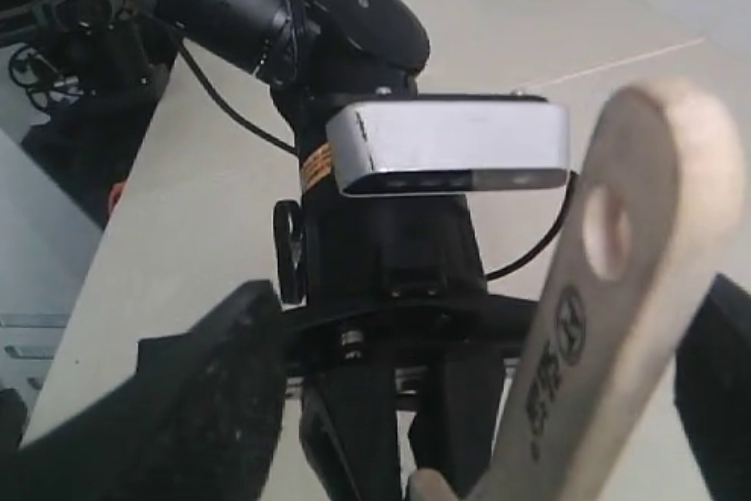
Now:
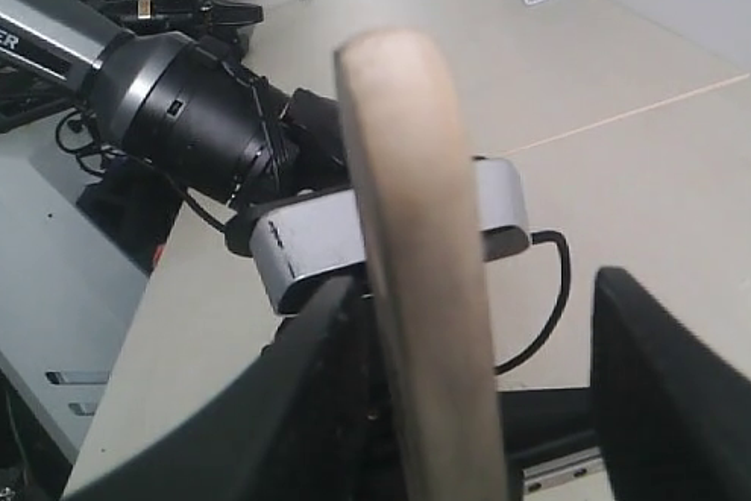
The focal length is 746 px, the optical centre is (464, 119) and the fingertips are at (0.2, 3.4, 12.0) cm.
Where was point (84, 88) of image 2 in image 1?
out of view
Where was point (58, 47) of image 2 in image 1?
out of view
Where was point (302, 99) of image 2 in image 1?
out of view
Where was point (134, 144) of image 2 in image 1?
[168, 4]
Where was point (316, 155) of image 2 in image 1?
[336, 38]
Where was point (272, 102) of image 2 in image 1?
out of view
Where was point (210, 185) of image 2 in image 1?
[238, 53]
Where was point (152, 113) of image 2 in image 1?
out of view
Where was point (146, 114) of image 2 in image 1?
out of view
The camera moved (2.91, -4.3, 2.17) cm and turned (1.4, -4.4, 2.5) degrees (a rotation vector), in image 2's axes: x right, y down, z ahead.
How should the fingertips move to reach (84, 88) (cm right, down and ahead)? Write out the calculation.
Match in image 1: out of view, so can't triangulate
Depth ≈ 29.5 cm
Right of the camera = (x − centre x) × depth / focal length = (84 − 464) × 29.5 / 746 = -15.0 cm
Down from the camera = (y − centre y) × depth / focal length = (88 − 119) × 29.5 / 746 = -1.2 cm
From the fingertips = (right, down, depth) − fingertips = (-15.0, -1.2, 29.5) − (0.2, 3.4, 12.0) = (-15.2, -4.6, 17.5) cm
Would closing now pinch that exact spot? no
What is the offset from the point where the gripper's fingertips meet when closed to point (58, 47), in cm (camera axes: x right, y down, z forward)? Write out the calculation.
Match in image 1: out of view, so can't triangulate
Depth ≈ 29.1 cm
Right of the camera = (x − centre x) × depth / focal length = (58 − 464) × 29.1 / 746 = -15.8 cm
Down from the camera = (y − centre y) × depth / focal length = (47 − 119) × 29.1 / 746 = -2.8 cm
From the fingertips = (right, down, depth) − fingertips = (-15.8, -2.8, 29.1) − (0.2, 3.4, 12.0) = (-16.0, -6.2, 17.1) cm
Would closing now pinch that exact spot? no
